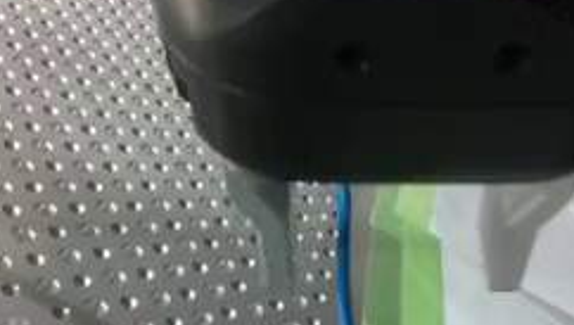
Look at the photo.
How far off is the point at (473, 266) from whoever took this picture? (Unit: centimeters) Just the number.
45.4
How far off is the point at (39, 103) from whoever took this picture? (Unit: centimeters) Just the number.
38.0
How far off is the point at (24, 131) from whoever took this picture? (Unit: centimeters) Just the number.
35.6
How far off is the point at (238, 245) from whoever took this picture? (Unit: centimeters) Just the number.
36.3
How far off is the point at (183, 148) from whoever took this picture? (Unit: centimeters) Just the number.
40.7
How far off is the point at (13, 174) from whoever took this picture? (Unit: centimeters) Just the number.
32.8
